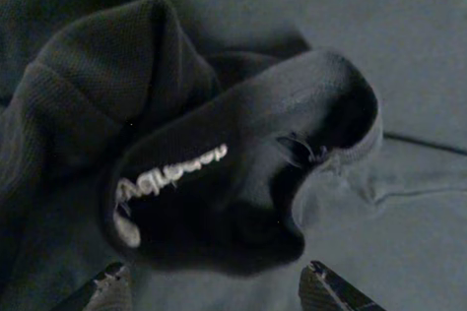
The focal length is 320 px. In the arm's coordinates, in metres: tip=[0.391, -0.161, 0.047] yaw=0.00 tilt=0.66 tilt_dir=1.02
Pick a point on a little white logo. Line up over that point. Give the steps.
Little white logo: at (154, 179)
Spot straight below the gripper: (173, 252)
Offset right in the picture: about -0.010 m
Offset up in the picture: about 0.031 m
Picture right, in the arm's axes = (cos(yaw), sin(yaw)) = (cos(0.00), sin(0.00)) = (1.000, 0.000)
Picture up, in the arm's axes = (-sin(yaw), cos(yaw)) = (0.000, 1.000)
Move = offset right * picture right + offset up * picture up = -0.010 * (1.000, 0.000) + 0.031 * (0.000, 1.000) = (-0.010, 0.031) m
New position = tip + move = (0.391, -0.161) + (-0.010, 0.031) = (0.381, -0.130) m
Length of the move = sqrt((-0.010)^2 + 0.031^2) = 0.033 m
Lined up before the move (within 0.02 m)? 0.033 >= 0.02, so no
